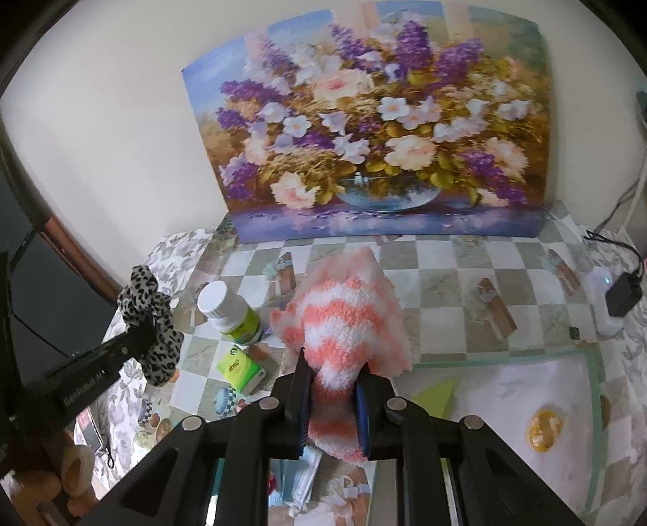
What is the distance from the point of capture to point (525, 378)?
21.7 cm

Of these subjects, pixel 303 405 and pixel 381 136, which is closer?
pixel 303 405

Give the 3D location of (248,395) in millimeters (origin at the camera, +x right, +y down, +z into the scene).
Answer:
(-106, 182, 308)

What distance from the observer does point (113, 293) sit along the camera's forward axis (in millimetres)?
1219

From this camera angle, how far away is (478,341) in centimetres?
27.3

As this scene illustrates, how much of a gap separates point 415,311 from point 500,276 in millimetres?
154

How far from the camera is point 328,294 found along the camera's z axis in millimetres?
105

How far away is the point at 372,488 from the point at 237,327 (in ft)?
0.86

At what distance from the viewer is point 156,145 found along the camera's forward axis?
0.49 meters

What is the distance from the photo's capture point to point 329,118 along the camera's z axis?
13.47 inches

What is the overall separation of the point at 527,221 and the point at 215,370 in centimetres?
58.4

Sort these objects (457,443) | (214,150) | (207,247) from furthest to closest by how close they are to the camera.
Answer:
1. (207,247)
2. (214,150)
3. (457,443)

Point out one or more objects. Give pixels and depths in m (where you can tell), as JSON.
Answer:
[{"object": "fluffy pink-and-white striped sock", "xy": [349, 319], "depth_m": 0.098}, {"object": "yellow disc", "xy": [545, 427]}, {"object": "small green box", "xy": [240, 369], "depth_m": 0.314}, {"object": "scrunchie", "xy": [148, 319], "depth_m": 0.158}, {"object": "white-capped green bottle", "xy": [232, 314], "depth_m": 0.313}, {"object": "flower painting", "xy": [378, 133], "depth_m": 0.339}]

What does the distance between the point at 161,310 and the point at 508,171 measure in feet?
1.56

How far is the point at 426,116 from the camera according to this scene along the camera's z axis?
30.4 cm

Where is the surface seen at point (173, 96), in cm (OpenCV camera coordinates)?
(-33.1, -38.1, 40.2)

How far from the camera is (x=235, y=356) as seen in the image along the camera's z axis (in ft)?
1.08

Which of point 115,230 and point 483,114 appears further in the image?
point 115,230
